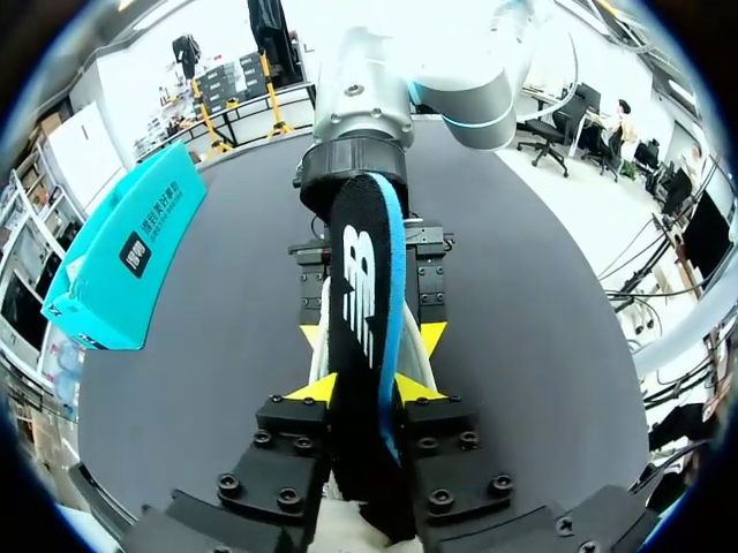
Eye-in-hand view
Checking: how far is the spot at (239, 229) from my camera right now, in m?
It's roughly 0.36 m from the lens.
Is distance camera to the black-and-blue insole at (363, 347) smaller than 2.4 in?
No
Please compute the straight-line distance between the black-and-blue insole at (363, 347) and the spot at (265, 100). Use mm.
Straight line: 3162 mm.
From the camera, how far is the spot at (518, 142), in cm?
Around 209 cm.
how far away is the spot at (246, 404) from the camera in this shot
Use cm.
About 20 cm from the camera.
